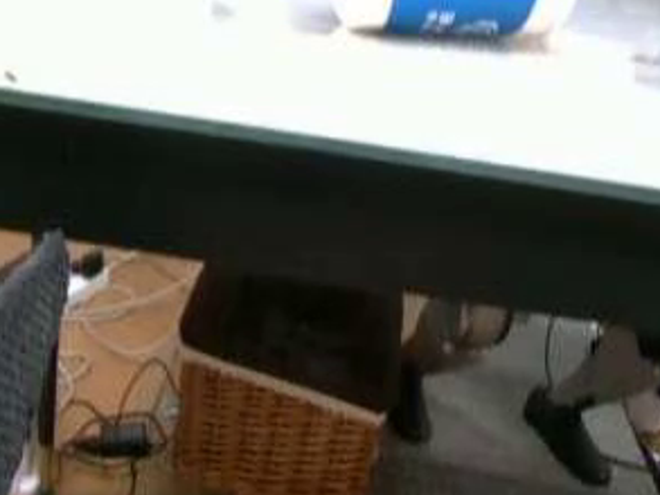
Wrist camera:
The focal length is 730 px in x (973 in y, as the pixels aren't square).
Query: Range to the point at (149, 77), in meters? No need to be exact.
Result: 0.28 m.
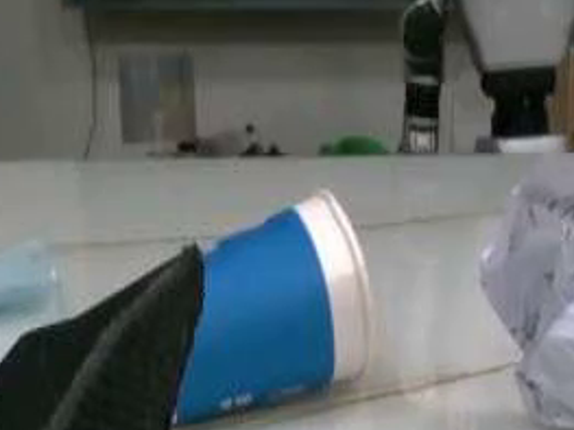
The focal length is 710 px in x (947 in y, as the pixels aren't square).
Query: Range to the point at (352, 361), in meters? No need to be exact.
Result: 0.38 m.
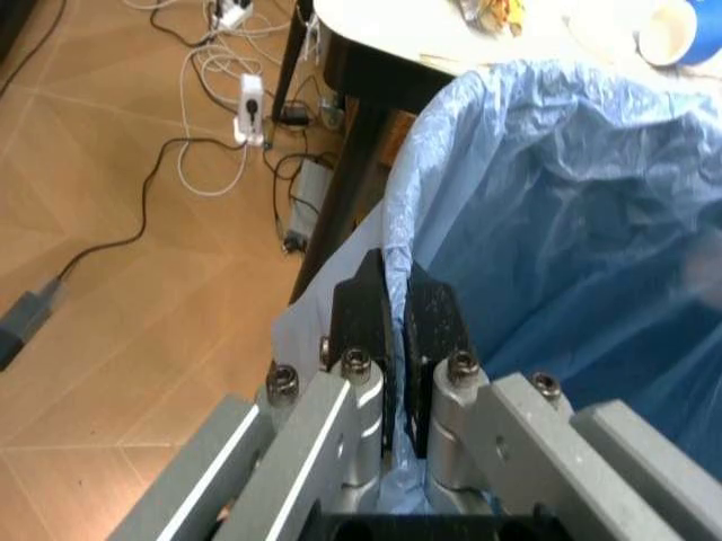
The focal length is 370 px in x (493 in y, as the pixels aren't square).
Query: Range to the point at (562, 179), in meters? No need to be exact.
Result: 0.18 m.
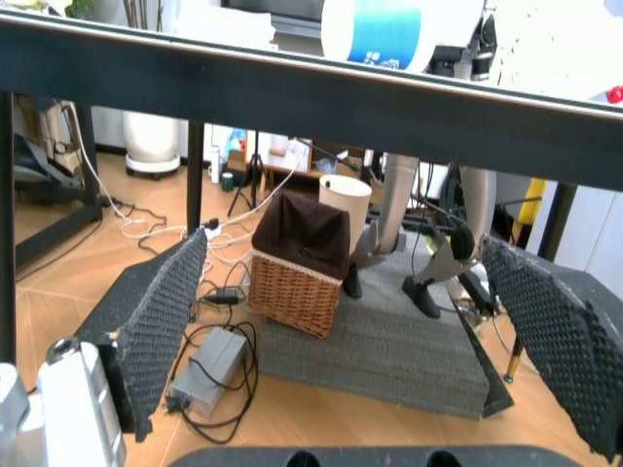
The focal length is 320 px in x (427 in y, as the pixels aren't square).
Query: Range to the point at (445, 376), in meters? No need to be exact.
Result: 1.01 m.
